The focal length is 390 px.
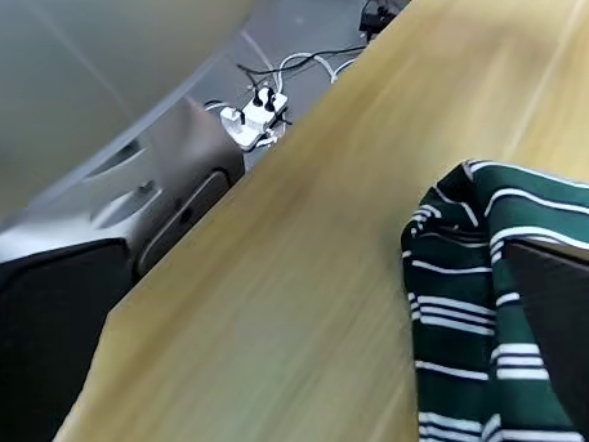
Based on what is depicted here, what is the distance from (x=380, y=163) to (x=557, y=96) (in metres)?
0.117

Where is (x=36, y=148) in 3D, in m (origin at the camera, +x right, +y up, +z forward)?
(-0.057, 0.016, 0.091)

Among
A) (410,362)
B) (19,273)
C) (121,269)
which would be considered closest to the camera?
(19,273)

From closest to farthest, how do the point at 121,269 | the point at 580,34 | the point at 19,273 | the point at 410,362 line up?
the point at 19,273 → the point at 121,269 → the point at 410,362 → the point at 580,34

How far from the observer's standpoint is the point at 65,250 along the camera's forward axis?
0.076 m

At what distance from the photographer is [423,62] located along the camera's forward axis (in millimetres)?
217

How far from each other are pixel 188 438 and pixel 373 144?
0.459 ft

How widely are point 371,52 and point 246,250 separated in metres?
0.140

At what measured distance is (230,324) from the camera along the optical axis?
0.454 feet

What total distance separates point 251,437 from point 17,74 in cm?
11.2

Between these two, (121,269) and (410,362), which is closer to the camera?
(121,269)

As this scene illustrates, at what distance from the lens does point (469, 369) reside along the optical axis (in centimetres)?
13.0

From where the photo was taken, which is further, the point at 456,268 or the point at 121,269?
the point at 456,268

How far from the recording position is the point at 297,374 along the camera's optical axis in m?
0.133

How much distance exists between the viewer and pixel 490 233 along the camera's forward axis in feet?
0.481

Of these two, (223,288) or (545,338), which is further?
(223,288)

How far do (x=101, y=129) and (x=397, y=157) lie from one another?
0.422 ft

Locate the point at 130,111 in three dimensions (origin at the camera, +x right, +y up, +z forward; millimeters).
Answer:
(-41, 28, 101)

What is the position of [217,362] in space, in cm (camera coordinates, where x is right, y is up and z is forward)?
(-2.5, -4.6, 13.2)

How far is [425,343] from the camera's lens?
0.440ft

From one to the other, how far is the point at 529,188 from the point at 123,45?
152 millimetres

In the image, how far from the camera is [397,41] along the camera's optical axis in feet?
0.737

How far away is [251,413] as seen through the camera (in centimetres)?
12.5
